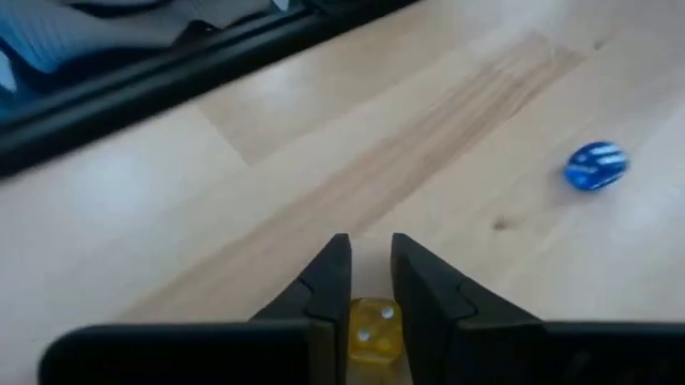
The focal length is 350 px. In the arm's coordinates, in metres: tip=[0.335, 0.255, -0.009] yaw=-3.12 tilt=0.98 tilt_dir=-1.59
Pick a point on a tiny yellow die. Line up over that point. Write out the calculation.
Tiny yellow die: pixel (371, 323)
Going straight down, the gripper lands at: (373, 256)
Offset right in the picture ≈ -0.003 m
Offset up in the picture ≈ -0.024 m
Picture right, in the arm's axes = (cos(yaw), sin(yaw)) = (cos(-3.12), sin(-3.12)) = (-1.000, -0.022)
Picture up, in the arm's axes = (-sin(yaw), cos(yaw)) = (0.022, -1.000)
Move = offset right · picture right + offset up · picture up = -0.003 · (-1.000, -0.022) + (-0.024) · (0.022, -1.000) = (0.002, 0.024) m
Goal = tip + move = (0.335, 0.255) + (0.002, 0.024) = (0.337, 0.279) m
Distance to move = √(0.002² + 0.024²) = 0.024 m
Lined up to begin with (within 0.02 m)? 0.024 ≥ 0.02, so no
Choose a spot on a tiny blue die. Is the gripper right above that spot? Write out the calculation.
Tiny blue die: pixel (595, 167)
Going straight down, the gripper lands at: (373, 256)
Offset right in the picture ≈ 0.082 m
Offset up in the picture ≈ 0.031 m
Picture right, in the arm's axes = (cos(yaw), sin(yaw)) = (cos(-3.12), sin(-3.12)) = (-1.000, -0.022)
Picture up, in the arm's axes = (-sin(yaw), cos(yaw)) = (0.022, -1.000)
Move = offset right · picture right + offset up · picture up = 0.082 · (-1.000, -0.022) + 0.031 · (0.022, -1.000) = (-0.081, -0.033) m
Goal = tip + move = (0.335, 0.255) + (-0.081, -0.033) = (0.254, 0.222) m
Distance to move = √((-0.081)² + (-0.033)²) = 0.087 m
Lined up (within 0.02 m)? 0.087 ≥ 0.02, so no
